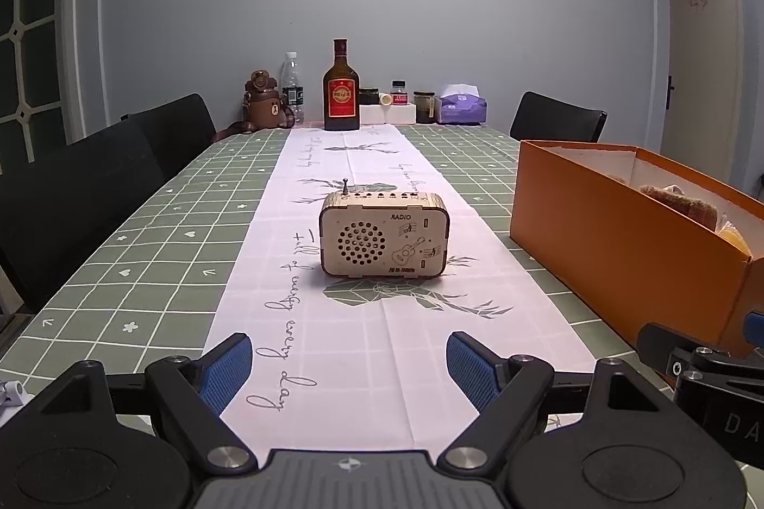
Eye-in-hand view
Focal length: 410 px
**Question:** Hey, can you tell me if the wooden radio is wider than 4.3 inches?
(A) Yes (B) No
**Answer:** (B) No

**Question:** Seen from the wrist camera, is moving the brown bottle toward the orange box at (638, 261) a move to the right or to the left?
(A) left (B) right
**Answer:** (B) right

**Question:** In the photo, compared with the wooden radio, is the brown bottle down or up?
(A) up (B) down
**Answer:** (A) up

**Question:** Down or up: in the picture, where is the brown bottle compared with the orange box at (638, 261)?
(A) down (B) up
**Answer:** (B) up

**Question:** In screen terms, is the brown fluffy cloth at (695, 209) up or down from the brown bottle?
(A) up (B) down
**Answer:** (B) down

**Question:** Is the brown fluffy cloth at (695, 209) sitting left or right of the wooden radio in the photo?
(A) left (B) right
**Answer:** (B) right

